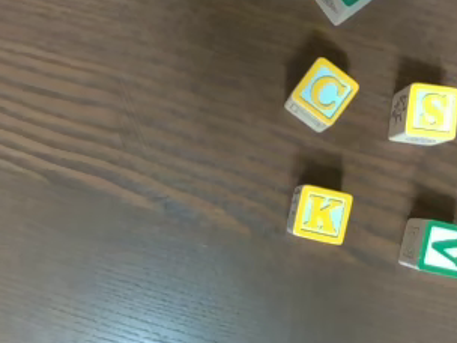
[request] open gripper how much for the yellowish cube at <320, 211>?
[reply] Looks like 0.033 meters.
